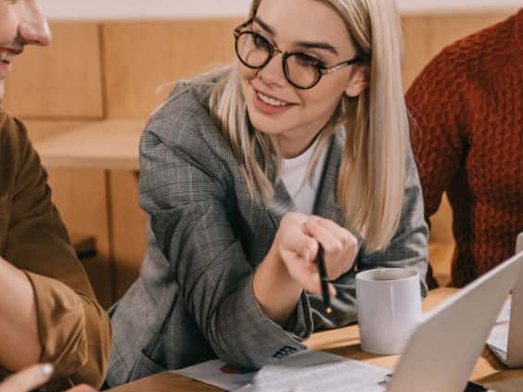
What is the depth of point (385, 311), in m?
1.475
